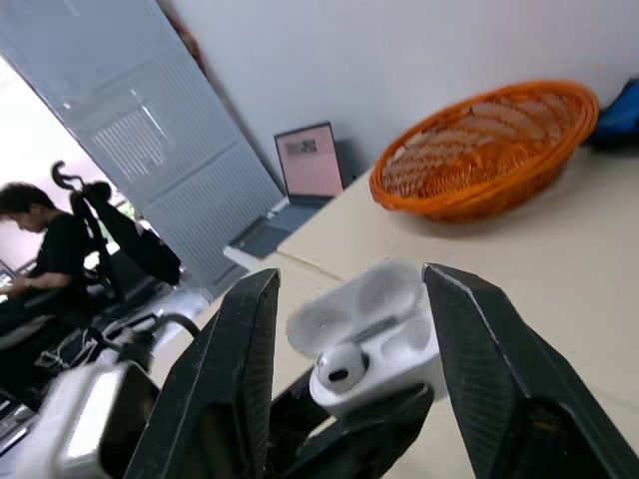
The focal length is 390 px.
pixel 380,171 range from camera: 56.4 centimeters
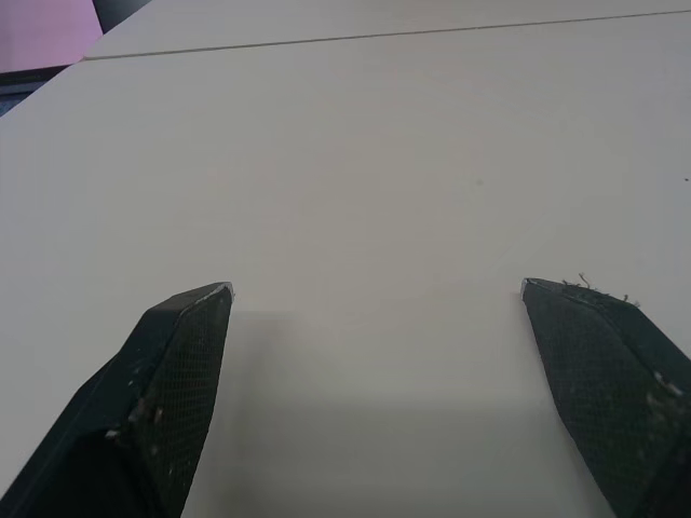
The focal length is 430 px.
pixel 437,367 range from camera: 9.8 centimeters
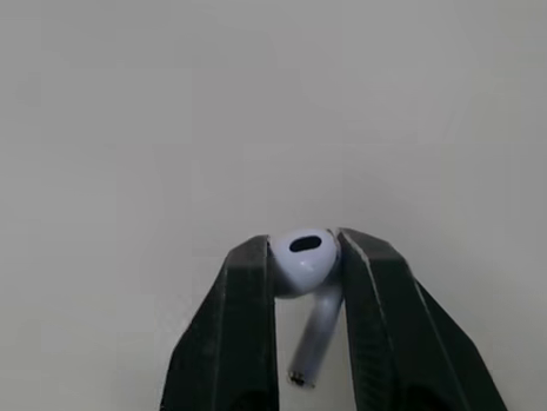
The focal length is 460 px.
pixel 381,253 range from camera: 8.2 centimeters
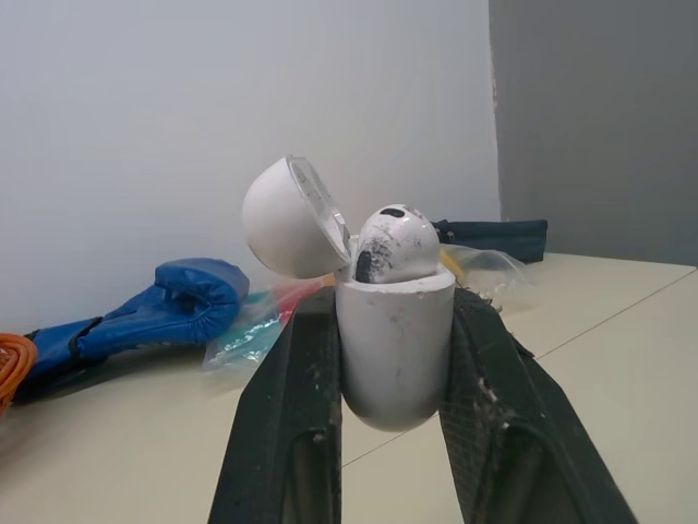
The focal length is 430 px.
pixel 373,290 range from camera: 6.9 centimeters
